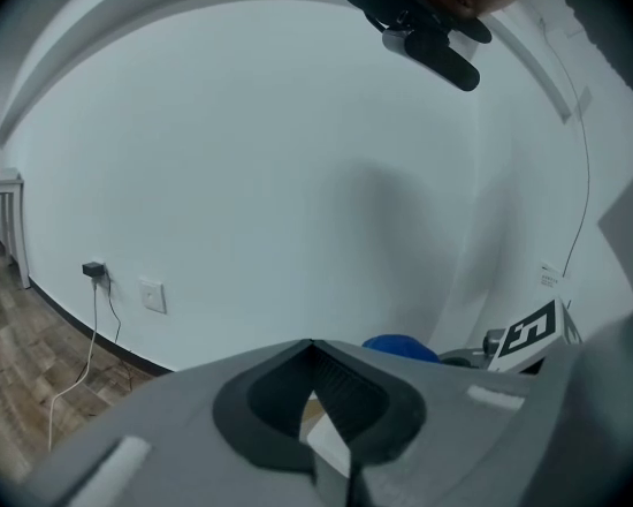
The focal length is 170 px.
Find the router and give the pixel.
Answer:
(330,447)

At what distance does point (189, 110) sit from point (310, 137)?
29.9 centimetres

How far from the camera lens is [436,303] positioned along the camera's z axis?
17.58 inches

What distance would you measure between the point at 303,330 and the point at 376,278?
0.727 feet

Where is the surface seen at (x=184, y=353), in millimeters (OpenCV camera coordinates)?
(-390, 299, 398)

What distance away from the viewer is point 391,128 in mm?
329

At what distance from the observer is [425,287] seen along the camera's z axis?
0.429 meters

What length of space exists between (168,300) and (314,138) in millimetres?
530

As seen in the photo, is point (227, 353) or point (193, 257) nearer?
point (193, 257)

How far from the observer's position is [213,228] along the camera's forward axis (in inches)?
13.47

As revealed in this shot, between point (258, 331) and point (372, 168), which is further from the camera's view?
point (258, 331)

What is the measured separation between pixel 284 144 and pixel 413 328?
1.917 feet

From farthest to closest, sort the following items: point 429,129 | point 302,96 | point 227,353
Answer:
point 227,353 → point 429,129 → point 302,96

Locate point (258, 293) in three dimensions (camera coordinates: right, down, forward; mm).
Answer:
(-133, 92, 382)

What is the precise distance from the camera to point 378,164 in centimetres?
34.7

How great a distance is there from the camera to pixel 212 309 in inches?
14.93

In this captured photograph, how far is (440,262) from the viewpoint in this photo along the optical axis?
0.418 m

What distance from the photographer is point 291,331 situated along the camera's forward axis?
41.0 cm
